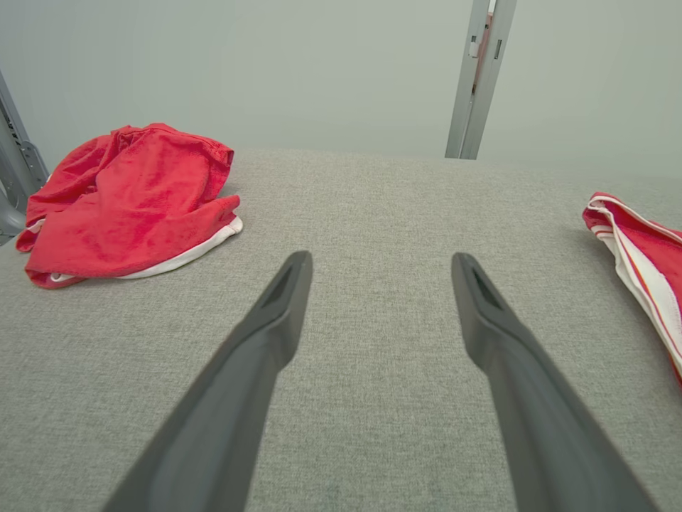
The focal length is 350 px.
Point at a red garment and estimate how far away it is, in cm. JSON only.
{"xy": [129, 215], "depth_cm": 26.5}
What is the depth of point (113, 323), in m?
0.22
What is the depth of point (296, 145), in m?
0.79
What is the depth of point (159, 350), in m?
0.21
